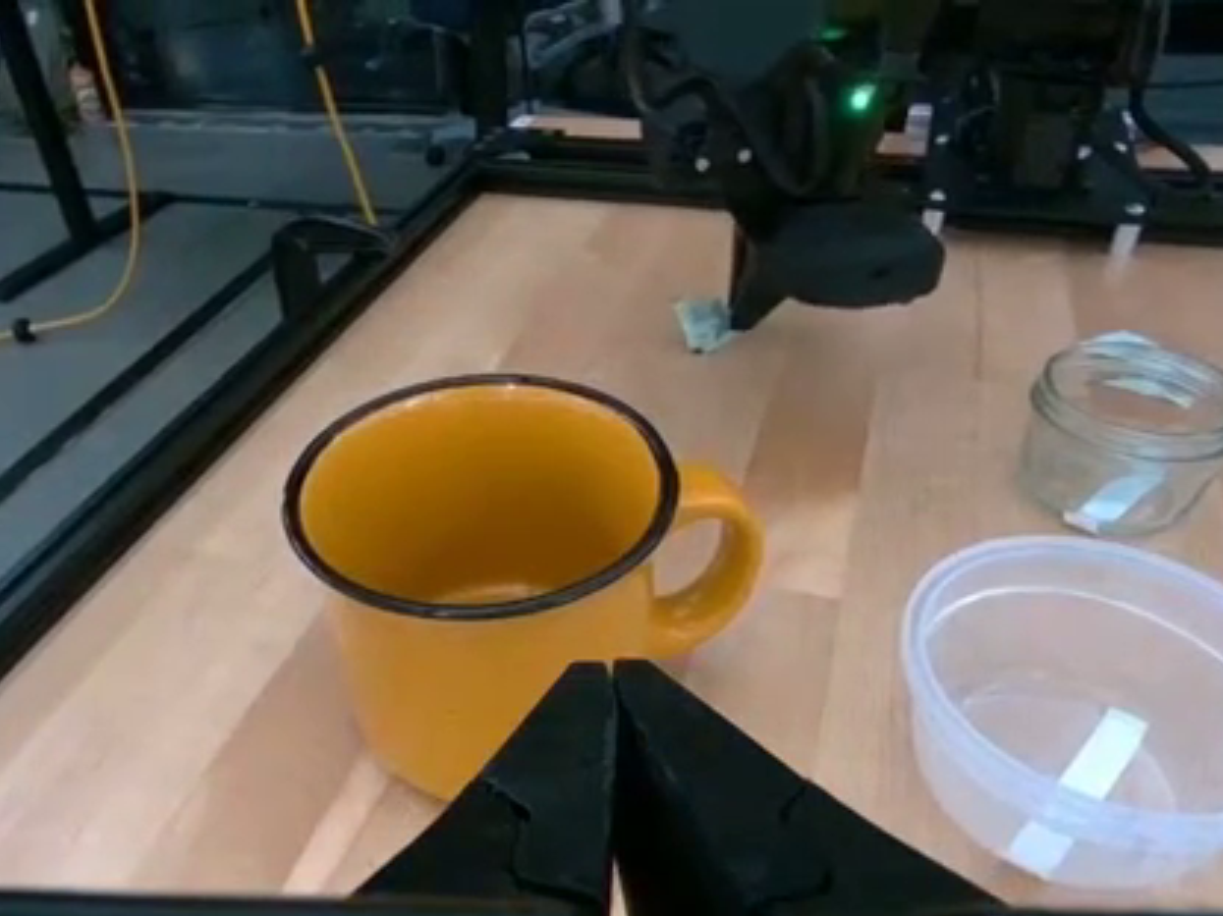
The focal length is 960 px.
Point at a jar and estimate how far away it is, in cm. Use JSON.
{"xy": [1141, 410], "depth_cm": 37.9}
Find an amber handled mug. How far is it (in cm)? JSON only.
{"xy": [493, 496], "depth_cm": 32.4}
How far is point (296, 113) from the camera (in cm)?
340.0
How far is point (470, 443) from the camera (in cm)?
31.4
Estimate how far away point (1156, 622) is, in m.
0.286
